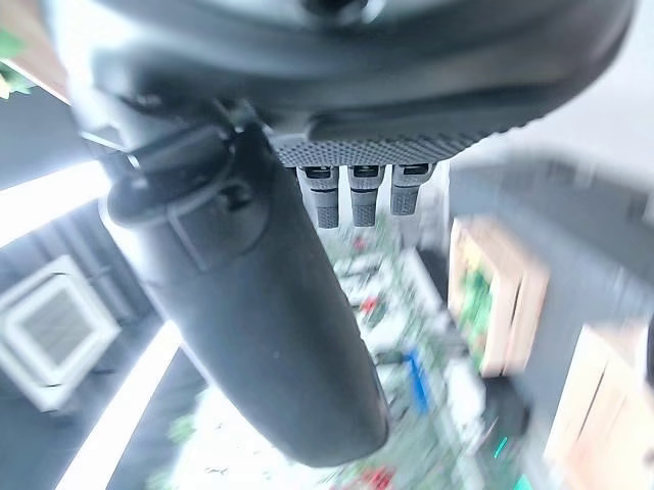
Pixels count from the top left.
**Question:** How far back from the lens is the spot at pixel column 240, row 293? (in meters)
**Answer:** Estimated at 0.065 meters.

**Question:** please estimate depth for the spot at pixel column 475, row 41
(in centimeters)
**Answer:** I'd estimate 4.4 centimeters.

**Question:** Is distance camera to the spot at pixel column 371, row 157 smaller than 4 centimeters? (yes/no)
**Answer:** No

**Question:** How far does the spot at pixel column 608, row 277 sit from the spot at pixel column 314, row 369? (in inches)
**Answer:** My estimate is 32.5 inches.

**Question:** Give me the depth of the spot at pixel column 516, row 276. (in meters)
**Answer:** It's about 0.839 meters away.

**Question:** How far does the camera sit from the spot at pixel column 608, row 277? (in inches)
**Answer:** The camera is 25.4 inches from the spot at pixel column 608, row 277.

